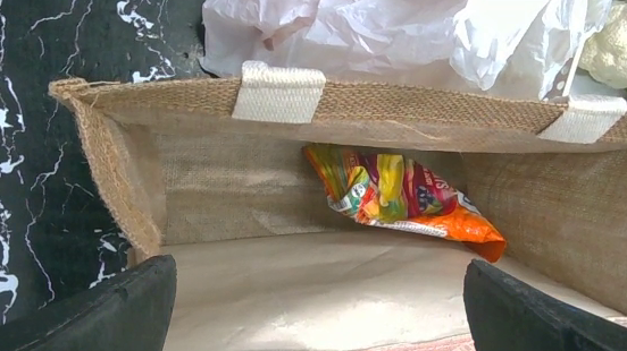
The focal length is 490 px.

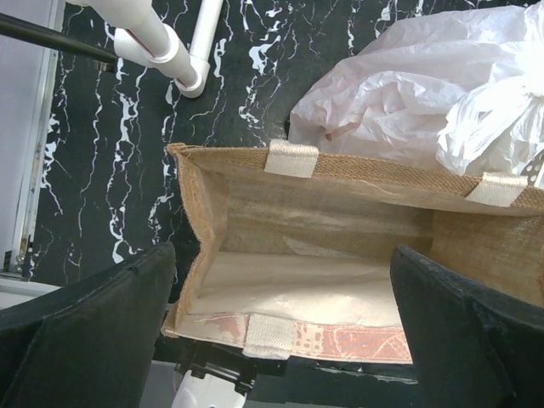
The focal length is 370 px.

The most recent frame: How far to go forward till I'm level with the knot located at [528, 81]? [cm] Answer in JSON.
{"answer_cm": 17.0}
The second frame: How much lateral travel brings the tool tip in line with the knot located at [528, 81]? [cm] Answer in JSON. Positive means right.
{"right_cm": 18.7}
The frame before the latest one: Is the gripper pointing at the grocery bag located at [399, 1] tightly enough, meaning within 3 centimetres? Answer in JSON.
{"answer": false}
